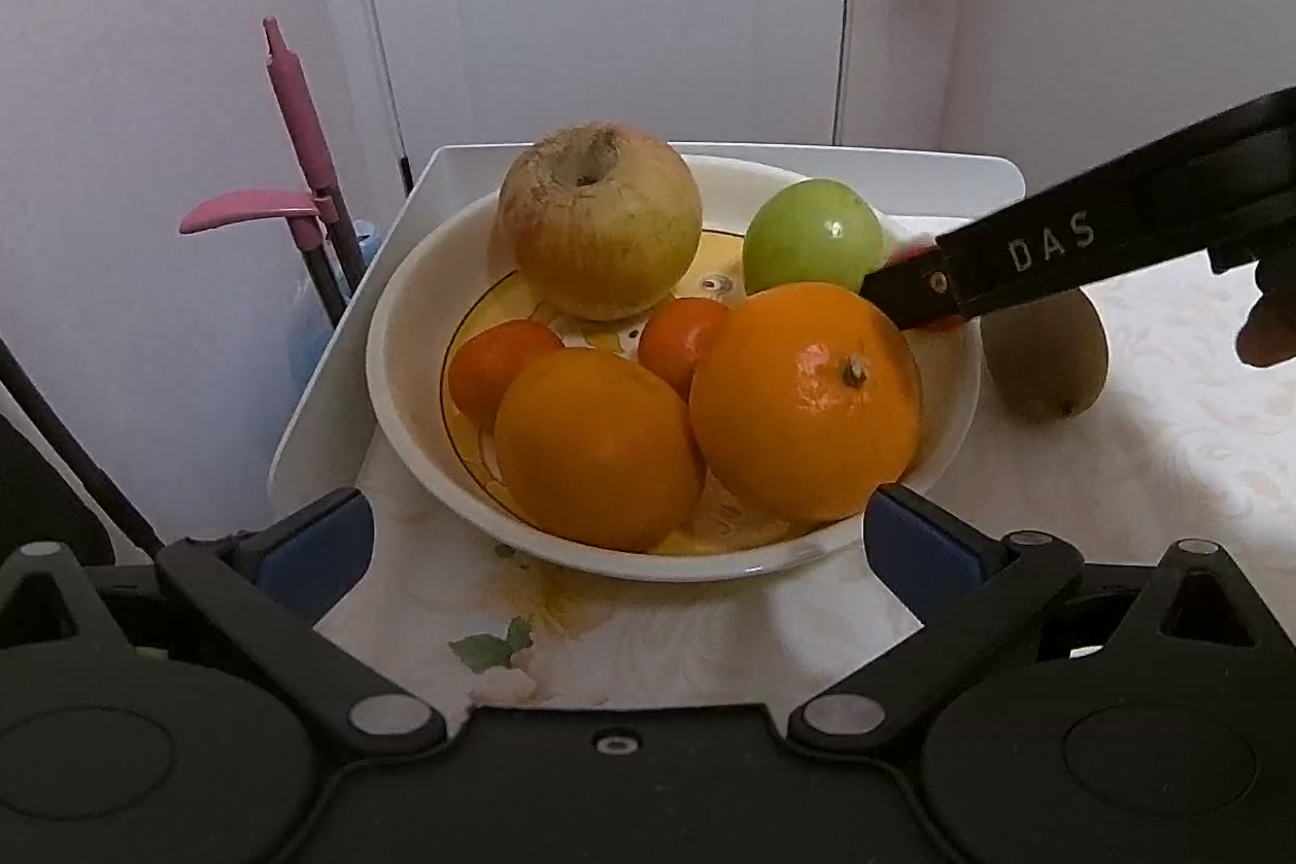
If the white ceramic bowl at pixel (x=448, y=268) were nudged away from the picture's centre line, which way would it travel, left or right?

left

Using pixel coordinates with the origin at the top-left corner, does the brown kiwi have a larger x value than the orange at pixel (x=809, y=384)?

yes

From the camera's view, which of left or right makes the statement 'the brown kiwi lies to the ___ of the orange at pixel (x=809, y=384)' untrue?

left

Would the white ceramic bowl at pixel (x=448, y=268) sit on the right once the photo is rotated through 180 degrees?

yes

